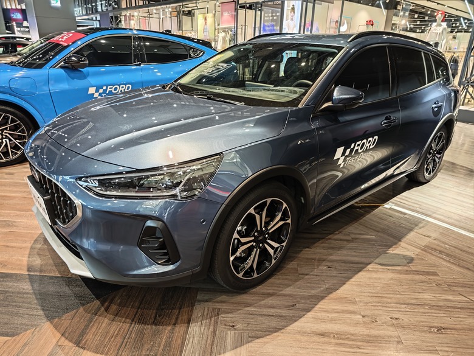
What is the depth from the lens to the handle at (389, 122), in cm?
226.7
